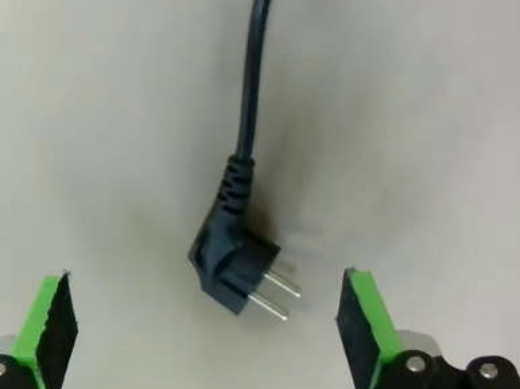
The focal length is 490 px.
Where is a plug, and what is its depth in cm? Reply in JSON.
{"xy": [231, 260], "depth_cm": 20.2}
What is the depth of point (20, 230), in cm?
24.5
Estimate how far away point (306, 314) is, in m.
0.229
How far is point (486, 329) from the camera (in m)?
0.215
